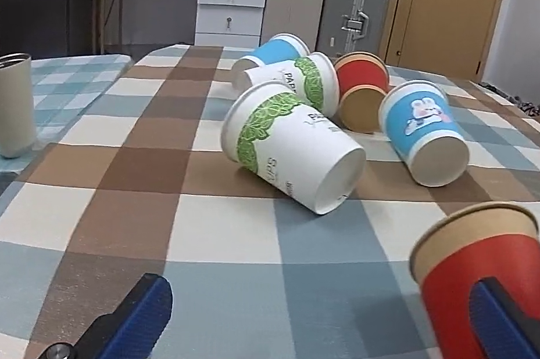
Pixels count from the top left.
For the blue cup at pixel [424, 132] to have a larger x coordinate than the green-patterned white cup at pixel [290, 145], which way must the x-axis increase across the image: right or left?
right
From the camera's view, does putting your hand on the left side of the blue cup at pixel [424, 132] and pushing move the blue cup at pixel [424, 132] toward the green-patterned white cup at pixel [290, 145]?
no
